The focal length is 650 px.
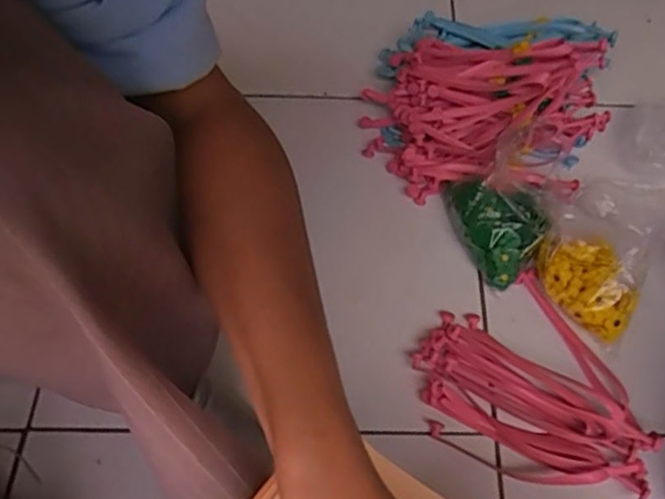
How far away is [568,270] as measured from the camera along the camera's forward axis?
578mm

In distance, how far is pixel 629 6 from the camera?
0.977m

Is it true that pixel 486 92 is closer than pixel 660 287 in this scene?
No

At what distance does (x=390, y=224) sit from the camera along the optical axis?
680 millimetres

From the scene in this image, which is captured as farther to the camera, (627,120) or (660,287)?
(627,120)

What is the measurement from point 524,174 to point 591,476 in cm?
29.4

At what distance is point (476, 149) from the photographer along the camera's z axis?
0.662 m

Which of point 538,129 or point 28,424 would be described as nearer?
point 28,424

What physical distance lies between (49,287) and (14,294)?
0.041 ft

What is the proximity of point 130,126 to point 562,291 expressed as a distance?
0.449 metres

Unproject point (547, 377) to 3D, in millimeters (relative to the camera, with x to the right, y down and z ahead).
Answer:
(186, 111, 554)

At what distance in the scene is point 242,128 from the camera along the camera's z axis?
0.309m

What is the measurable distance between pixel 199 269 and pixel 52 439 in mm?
349

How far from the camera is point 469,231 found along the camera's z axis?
623 millimetres

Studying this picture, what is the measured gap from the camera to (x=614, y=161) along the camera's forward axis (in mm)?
689

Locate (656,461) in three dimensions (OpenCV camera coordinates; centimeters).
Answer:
(27.1, 17.7, 53.0)

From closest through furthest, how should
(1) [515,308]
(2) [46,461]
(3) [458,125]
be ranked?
(2) [46,461]
(1) [515,308]
(3) [458,125]

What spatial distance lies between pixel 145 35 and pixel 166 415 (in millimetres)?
146

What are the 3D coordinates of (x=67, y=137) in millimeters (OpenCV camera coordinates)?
(-82, -35, 208)

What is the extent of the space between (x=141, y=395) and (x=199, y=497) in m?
0.082

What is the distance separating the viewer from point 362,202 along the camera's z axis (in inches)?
27.37

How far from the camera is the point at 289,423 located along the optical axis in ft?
0.727

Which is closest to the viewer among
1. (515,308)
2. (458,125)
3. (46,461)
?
(46,461)
